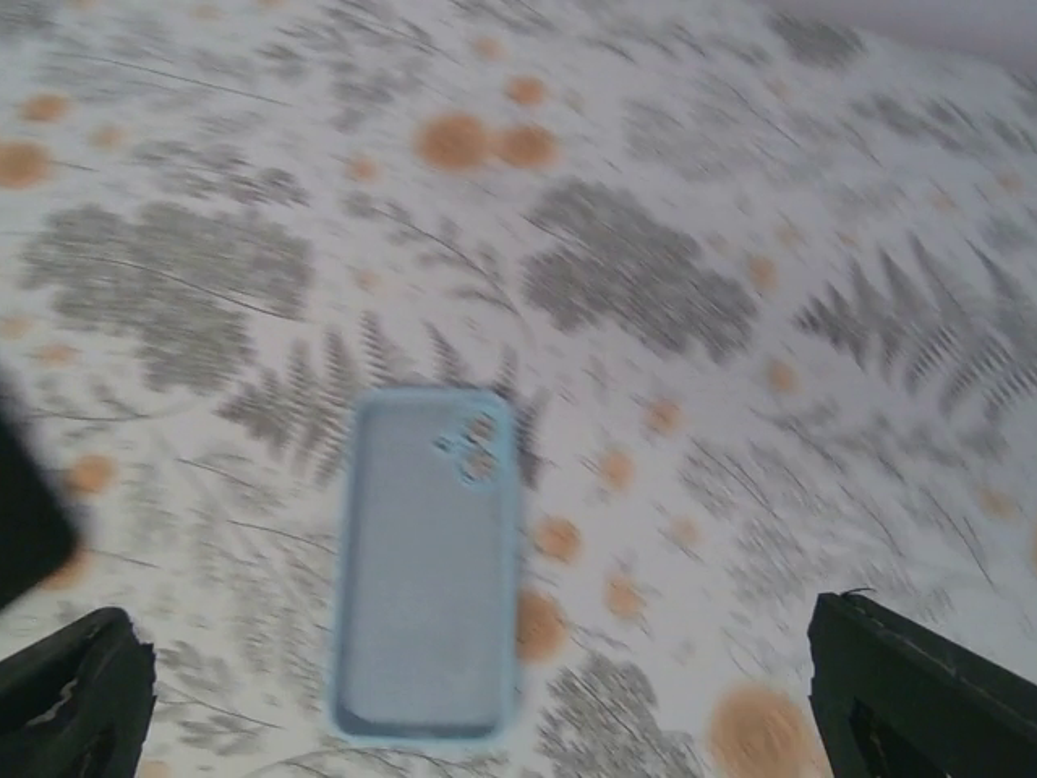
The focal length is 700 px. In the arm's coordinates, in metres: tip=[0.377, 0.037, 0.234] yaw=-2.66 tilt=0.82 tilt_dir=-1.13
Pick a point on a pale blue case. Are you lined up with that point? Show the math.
Pale blue case: pixel (423, 657)
Spot straight below the gripper: (468, 661)
Error right in the image ≈ -0.020 m
Error up in the image ≈ 0.001 m
Image right, in the arm's axes = (cos(yaw), sin(yaw)) = (cos(-2.66), sin(-2.66)) = (-0.886, -0.463)
Image up, in the arm's axes = (-sin(yaw), cos(yaw)) = (0.463, -0.886)
Move = error right * image right + error up * image up = -0.020 * (-0.886, -0.463) + 0.001 * (0.463, -0.886) = (0.018, 0.008) m
New position = tip + move = (0.377, 0.037) + (0.018, 0.008) = (0.395, 0.045) m
Length of the move = sqrt(0.018^2 + 0.008^2) = 0.01970 m
Lined up (within 0.02 m)? 0.01970 < 0.02, so yes
